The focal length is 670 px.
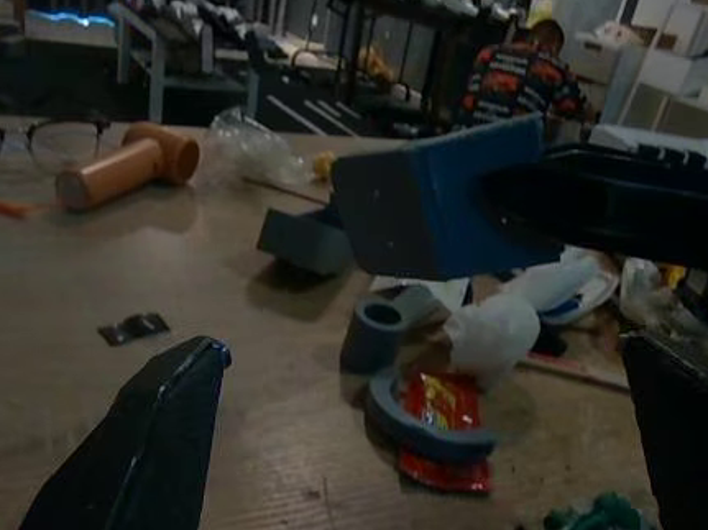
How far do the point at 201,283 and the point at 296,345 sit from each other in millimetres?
80

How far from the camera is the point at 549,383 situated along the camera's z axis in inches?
14.51

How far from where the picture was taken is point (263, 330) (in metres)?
0.367

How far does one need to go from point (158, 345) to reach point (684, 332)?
1.041 feet

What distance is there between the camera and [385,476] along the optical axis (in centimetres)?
27.9

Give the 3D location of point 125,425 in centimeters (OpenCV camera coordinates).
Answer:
(-2.7, 1.9, 8.0)

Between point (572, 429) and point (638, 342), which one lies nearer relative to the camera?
point (638, 342)

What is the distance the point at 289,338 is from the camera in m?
0.364

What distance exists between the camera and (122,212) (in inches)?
18.64

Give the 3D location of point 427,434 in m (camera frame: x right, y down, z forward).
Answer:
(0.032, 0.073, 0.291)

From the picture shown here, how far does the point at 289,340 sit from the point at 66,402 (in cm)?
11.7

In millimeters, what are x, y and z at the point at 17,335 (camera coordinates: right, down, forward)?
(-159, 33, 322)

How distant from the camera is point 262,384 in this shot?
1.057 feet

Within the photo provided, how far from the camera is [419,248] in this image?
0.230 meters

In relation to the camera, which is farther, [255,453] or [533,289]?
[533,289]

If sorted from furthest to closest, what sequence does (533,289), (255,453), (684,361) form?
(533,289)
(255,453)
(684,361)

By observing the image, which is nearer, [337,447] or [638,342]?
[638,342]

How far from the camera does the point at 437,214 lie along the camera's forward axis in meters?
0.218

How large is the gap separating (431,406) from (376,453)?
39 mm

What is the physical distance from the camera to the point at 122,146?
50.2cm

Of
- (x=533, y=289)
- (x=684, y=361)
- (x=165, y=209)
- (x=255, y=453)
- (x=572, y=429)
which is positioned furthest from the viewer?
(x=165, y=209)

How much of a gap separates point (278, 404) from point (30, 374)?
109 millimetres

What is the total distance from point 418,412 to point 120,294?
17.8cm
